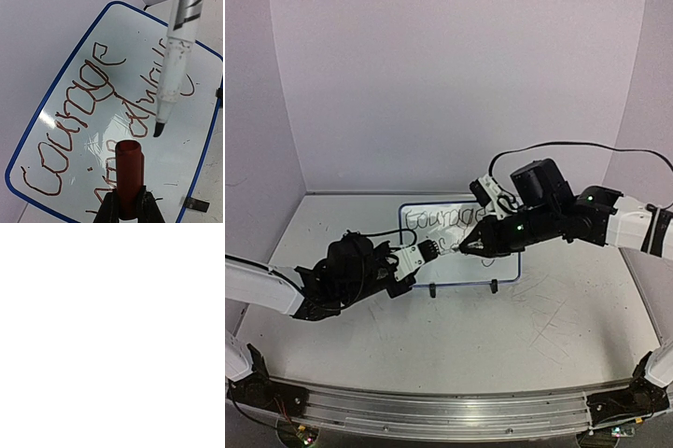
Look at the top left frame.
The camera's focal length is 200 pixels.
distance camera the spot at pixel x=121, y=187 I'd say 8.6 cm.
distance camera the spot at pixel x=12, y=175 I'd say 20.3 cm.
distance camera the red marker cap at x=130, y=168 I'd say 8.4 cm.
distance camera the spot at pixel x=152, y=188 I'd say 21.8 cm.
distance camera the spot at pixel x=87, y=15 I'd say 61.5 cm.
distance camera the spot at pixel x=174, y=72 I'd say 6.0 cm.
